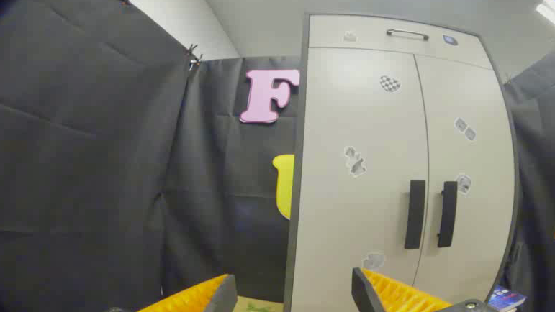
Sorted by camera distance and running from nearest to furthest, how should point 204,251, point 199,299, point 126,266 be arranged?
point 199,299 → point 126,266 → point 204,251

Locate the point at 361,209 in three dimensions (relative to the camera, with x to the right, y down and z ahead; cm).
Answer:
(15.6, 11.3, 39.7)

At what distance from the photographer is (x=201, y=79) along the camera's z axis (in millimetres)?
1113

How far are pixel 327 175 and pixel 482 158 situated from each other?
0.347m

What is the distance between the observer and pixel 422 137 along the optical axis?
15.33 inches

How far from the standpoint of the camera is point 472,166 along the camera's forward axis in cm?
34.6

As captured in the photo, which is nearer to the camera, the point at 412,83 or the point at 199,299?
the point at 199,299

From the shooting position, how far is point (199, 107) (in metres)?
1.043

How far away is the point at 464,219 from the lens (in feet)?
1.077

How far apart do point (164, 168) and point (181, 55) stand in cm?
68.8

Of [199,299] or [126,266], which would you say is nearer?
[199,299]

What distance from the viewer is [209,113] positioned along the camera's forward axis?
3.445ft

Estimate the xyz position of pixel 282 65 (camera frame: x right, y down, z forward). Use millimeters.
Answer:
(22, -552, 1153)

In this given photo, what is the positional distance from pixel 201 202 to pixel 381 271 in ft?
2.638

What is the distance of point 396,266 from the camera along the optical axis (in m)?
0.352

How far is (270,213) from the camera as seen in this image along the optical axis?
925mm

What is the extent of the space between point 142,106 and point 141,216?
0.507m

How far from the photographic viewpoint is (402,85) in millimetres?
423

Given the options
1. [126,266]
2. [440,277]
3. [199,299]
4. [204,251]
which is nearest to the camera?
[199,299]

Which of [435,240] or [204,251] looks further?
[204,251]

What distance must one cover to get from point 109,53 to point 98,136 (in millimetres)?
368

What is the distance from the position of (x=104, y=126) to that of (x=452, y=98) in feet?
3.380

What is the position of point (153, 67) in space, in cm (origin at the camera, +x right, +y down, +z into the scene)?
(-57.2, -46.1, 87.4)
